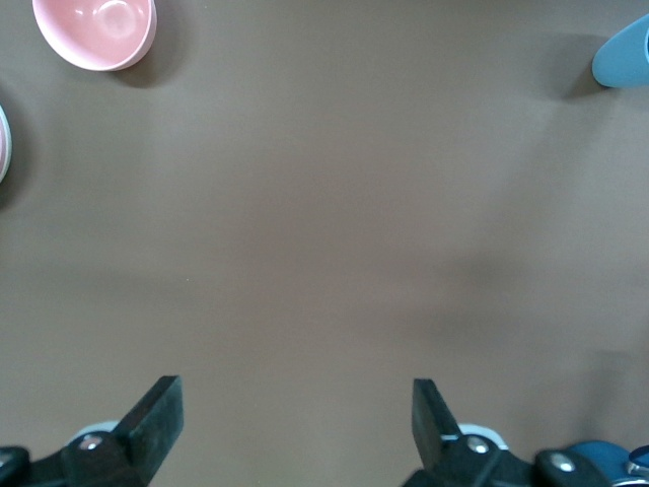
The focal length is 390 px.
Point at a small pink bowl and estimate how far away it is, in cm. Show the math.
Position in the image: (92, 31)
Endpoints: (44, 36), (154, 36)
Apparent size = 154 − 44 = 110 px
Physical size ≈ 12.4 cm
Depth = focal length × physical size / apparent size = 390 × 12.4 / 110 = 44.0 cm
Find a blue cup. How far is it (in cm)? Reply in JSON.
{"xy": [623, 56], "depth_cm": 43.3}
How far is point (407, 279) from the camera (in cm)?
55.1
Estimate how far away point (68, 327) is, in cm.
58.5
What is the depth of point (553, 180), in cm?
51.8
